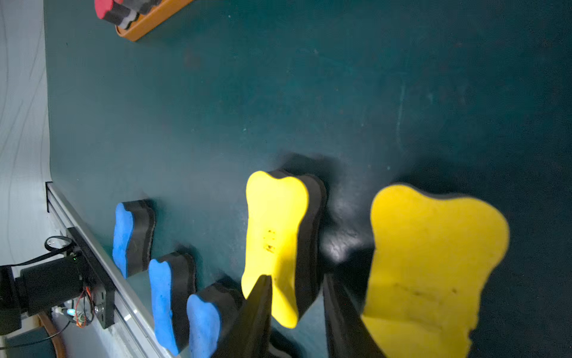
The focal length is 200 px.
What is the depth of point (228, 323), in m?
0.126
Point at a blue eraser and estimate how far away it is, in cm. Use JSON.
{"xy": [134, 213], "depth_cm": 19.1}
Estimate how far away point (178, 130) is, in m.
0.174
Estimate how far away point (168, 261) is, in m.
0.158
